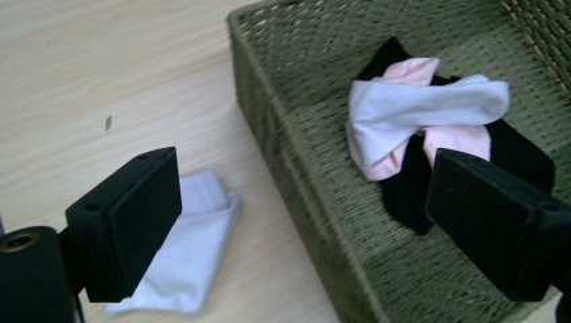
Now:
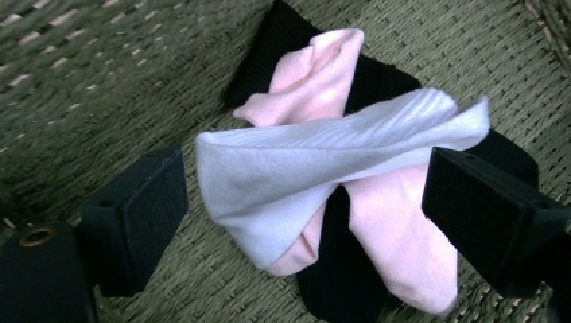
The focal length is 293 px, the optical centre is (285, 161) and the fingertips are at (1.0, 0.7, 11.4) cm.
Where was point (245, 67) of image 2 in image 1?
[368, 68]
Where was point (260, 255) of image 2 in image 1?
[370, 154]
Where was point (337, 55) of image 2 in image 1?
[423, 67]
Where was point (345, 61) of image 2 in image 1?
[427, 70]
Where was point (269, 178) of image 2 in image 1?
[390, 100]
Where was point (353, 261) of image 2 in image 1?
[420, 183]
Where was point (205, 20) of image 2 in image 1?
[356, 38]
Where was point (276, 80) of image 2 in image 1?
[387, 73]
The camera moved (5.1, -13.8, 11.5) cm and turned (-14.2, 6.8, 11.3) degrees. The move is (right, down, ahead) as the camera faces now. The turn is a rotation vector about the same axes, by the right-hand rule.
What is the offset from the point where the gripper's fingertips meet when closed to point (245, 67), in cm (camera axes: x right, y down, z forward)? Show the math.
Same point in image 1: (368, 68)
Lens distortion: small
Without the rotation = (368, 68) rotated by (14.2, -6.8, -11.3) degrees = (310, -30)
Disparity in y = -30 - 67 = -97 px
Pixels from centre = -30 - 161 = -191 px
Depth = (focal length × move down - pixels from centre × move ahead) / disparity = (293 × (-13.8) - (-191) × 11.5) / (-97) = (-4043.4 - (-2196.5)) / (-97) = -1846.9 / (-97) = 19.0 cm
Right of the camera = (x - centre x) × depth / focal length = (245 - 285) × 19.0 / 293 = -2.6 cm
Down from the camera = (y - centre y) × depth / focal length = (67 - 161) × 19.0 / 293 = -6.1 cm
Offset = (right, down, depth) - fingertips = (-2.6, -6.1, 19.0) - (1.0, 0.7, 11.4) = (-3.6, -6.8, 7.6) cm
Would closing now pinch that exact spot? no
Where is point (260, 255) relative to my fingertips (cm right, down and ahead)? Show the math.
Same point in image 1: (370, 154)
Lens distortion: small
Without the rotation = (370, 154) rotated by (14.2, -6.8, -11.3) degrees = (326, 67)
Disparity in y = 67 - 255 = -188 px
Pixels from centre = 67 - 161 = -94 px
Depth = (focal length × move down - pixels from centre × move ahead) / disparity = (293 × (-13.8) - (-94) × 11.5) / (-188) = (-4043.4 - (-1081)) / (-188) = -2962.4 / (-188) = 15.8 cm
Right of the camera = (x - centre x) × depth / focal length = (260 - 285) × 15.8 / 293 = -1.3 cm
Down from the camera = (y - centre y) × depth / focal length = (255 - 161) × 15.8 / 293 = 5.1 cm
Offset = (right, down, depth) - fingertips = (-1.3, 5.1, 15.8) - (1.0, 0.7, 11.4) = (-2.3, 4.4, 4.4) cm
Would closing now pinch that exact spot? no
